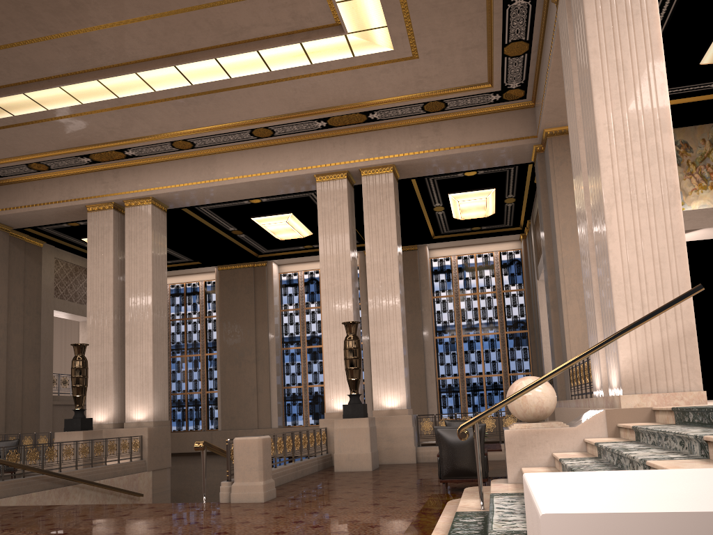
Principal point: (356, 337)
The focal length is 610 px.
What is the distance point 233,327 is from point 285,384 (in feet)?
8.68

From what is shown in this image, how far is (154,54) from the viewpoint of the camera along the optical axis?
1074 cm

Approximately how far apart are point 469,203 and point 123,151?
8523mm

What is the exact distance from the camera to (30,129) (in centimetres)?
1296

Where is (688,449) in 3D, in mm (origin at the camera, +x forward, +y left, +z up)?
(3703, -2007, -674)

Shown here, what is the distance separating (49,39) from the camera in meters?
10.2

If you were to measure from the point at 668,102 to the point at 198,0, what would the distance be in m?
7.07

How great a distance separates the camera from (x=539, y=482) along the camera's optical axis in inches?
71.2

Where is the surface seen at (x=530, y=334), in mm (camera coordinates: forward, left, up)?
(18786, -5341, 120)

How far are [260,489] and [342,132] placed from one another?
8.68 meters

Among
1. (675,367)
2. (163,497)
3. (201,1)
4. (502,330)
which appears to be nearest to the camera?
(675,367)

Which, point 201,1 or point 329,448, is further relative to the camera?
point 329,448

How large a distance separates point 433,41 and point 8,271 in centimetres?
1240

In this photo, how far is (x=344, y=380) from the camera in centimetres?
1304

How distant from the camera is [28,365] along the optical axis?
16.7 meters

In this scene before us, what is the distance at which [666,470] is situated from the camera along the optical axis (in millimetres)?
1951

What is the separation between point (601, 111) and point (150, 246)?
11.0 metres

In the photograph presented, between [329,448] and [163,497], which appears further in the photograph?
[163,497]

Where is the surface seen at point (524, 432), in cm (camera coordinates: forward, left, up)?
(594, -163, -92)

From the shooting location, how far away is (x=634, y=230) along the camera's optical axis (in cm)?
594

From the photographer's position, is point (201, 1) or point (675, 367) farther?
point (201, 1)

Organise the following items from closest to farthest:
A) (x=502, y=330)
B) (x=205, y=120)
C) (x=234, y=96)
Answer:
(x=234, y=96) < (x=205, y=120) < (x=502, y=330)

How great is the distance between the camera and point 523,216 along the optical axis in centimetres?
1779
